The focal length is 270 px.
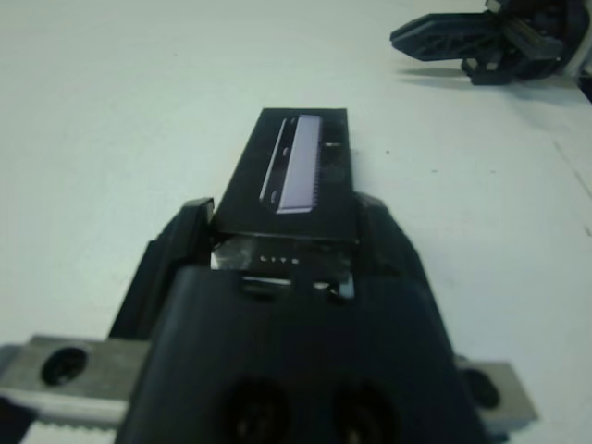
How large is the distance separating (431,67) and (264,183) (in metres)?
0.23

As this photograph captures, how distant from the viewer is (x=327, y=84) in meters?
0.24

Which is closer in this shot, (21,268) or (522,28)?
(21,268)

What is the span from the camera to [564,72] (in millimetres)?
199

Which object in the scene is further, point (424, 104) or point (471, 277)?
point (424, 104)

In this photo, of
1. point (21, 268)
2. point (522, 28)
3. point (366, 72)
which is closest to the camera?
point (21, 268)

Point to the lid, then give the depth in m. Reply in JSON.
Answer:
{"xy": [305, 170], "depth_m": 0.124}

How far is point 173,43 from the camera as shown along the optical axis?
28.6 cm

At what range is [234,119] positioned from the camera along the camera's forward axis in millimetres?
212

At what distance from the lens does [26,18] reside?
1.145 feet

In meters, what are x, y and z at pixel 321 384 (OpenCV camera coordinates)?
(0.006, 0.024, 0.041)

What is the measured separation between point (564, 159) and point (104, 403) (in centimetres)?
27.4

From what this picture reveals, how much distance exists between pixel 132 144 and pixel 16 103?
13.8 cm

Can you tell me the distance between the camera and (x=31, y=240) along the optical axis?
0.504ft

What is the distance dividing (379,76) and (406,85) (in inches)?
0.99

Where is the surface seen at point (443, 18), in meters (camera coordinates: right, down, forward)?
(0.117, -0.147, 0.192)

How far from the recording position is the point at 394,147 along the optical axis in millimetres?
191

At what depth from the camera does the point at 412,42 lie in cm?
20.4
